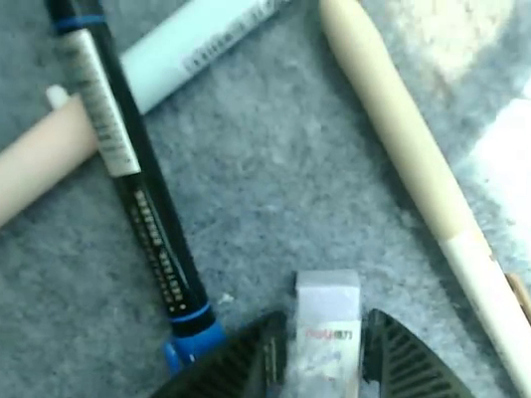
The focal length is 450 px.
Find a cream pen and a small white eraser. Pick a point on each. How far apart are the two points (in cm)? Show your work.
Cream pen: at (444, 229), depth ≈ 11.2 cm
Small white eraser: at (325, 390), depth ≈ 11.7 cm
Gap in the image plane ≈ 5.1 cm
Depth gap = 11.7 − 11.2 = 0.5 cm
Straight-line distance = √(gap in the image plane² + depth gap²) = √(5.1² + 0.5²) = 5.1 cm
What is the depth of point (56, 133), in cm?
10.2
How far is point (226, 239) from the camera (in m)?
0.119
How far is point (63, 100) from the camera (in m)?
0.104
